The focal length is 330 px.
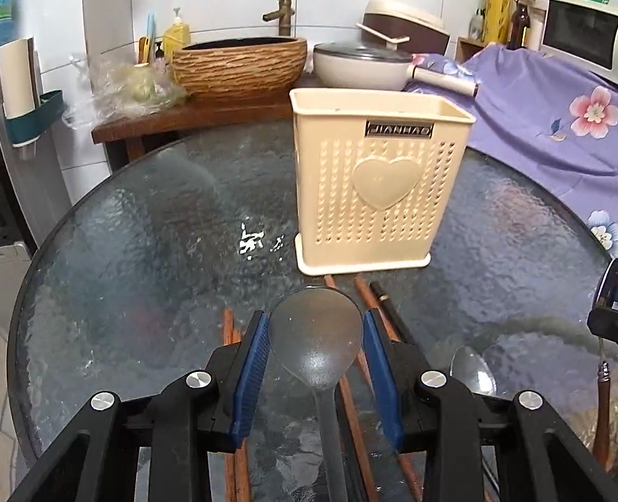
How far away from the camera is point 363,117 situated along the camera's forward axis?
0.210 metres

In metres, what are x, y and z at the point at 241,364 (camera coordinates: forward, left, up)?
(0.090, 0.020, -0.033)

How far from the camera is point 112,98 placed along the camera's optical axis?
64.6 centimetres

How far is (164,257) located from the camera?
32.1 centimetres

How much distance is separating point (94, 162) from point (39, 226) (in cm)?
24.1

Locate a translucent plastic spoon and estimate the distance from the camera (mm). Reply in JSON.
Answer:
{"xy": [318, 344], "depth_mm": 129}

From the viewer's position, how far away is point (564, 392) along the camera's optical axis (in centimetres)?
19.8

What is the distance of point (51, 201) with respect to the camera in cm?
69.6

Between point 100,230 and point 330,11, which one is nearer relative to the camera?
point 100,230

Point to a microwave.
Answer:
[593, 31]

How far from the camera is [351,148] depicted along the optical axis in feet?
0.739

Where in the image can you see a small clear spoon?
[471, 371]

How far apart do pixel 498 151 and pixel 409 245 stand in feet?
2.023

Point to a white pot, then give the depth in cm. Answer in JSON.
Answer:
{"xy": [362, 65], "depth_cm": 70.7}

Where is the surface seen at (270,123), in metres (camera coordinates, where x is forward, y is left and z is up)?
(0.634, 0.081, 0.259)

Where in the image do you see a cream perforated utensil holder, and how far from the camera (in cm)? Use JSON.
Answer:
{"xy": [375, 188], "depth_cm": 25.1}

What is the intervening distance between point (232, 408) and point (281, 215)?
1.045ft

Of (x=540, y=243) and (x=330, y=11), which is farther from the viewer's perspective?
(x=330, y=11)

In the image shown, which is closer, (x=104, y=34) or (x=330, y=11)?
(x=104, y=34)

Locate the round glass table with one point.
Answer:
[146,237]

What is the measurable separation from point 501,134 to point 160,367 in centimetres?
87.1

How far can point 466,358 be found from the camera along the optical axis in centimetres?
21.3

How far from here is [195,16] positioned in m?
0.873
